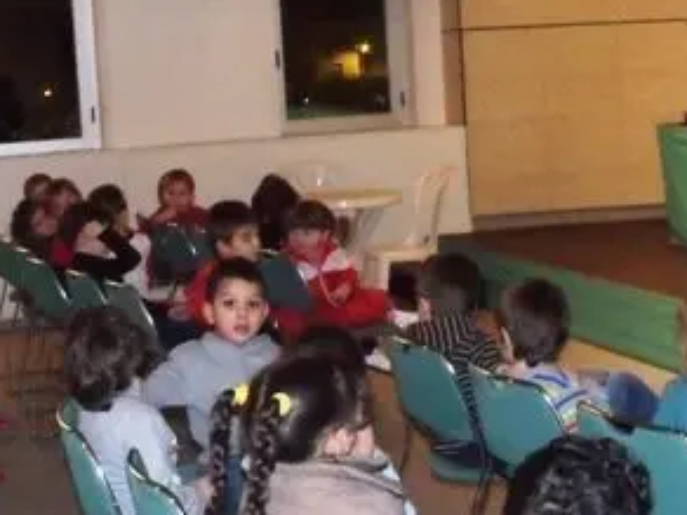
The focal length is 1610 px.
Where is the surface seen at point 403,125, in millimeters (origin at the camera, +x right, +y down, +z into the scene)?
(390, -858, 10468)

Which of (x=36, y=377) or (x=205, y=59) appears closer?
(x=36, y=377)

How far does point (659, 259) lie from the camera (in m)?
8.93

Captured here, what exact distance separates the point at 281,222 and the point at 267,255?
3.30 ft

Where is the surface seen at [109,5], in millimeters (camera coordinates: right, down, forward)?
(-1407, -1513, 9592)

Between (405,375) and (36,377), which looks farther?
(36,377)

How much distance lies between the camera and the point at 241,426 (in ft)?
9.98

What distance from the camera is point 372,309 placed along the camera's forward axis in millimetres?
5885

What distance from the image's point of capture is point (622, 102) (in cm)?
1070

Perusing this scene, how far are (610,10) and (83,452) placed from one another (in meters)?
7.97

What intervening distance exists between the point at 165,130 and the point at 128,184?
436 millimetres

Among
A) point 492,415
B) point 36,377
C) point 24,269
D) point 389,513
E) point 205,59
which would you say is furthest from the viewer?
point 205,59

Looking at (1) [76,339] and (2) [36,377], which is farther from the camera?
(2) [36,377]

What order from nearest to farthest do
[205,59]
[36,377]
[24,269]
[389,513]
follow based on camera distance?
[389,513]
[24,269]
[36,377]
[205,59]

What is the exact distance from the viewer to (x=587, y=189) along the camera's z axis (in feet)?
35.1

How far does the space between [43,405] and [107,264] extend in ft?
2.48

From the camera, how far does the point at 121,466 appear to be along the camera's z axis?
365 cm

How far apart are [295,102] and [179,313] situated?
445cm

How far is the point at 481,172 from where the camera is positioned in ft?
34.4

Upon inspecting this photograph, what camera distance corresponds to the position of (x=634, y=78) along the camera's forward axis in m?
10.7

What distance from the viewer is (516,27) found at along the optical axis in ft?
34.5

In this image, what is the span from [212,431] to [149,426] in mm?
366

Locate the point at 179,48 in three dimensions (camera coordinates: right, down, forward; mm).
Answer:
(-996, -1275, 9738)
